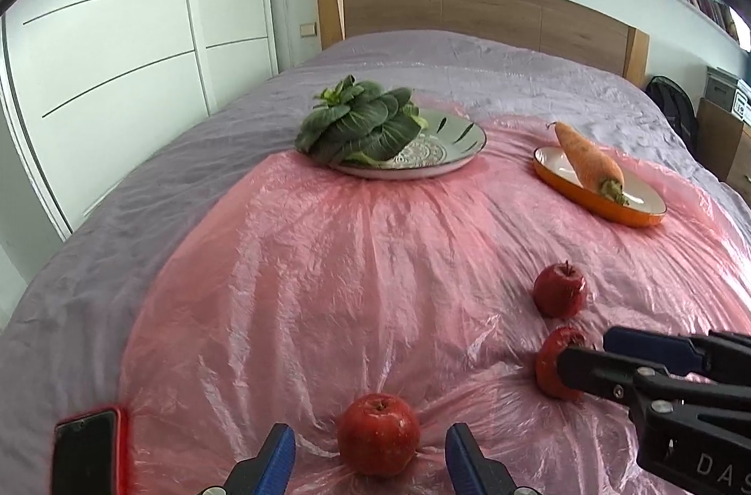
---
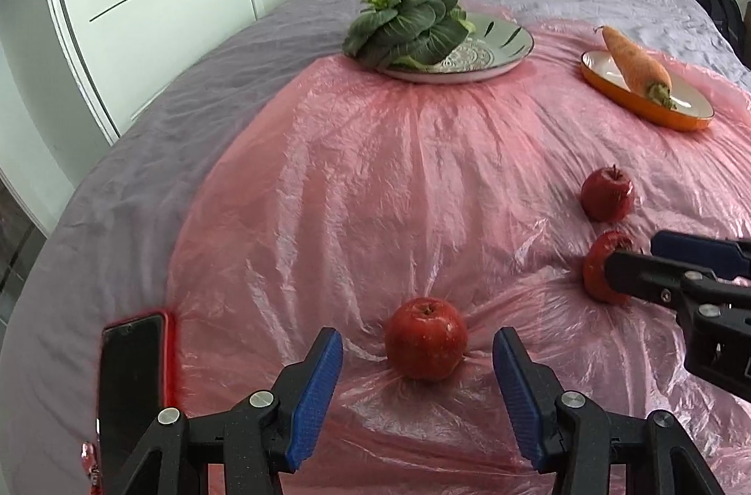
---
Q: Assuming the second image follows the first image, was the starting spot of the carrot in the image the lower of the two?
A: yes
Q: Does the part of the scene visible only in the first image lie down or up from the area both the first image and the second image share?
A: up
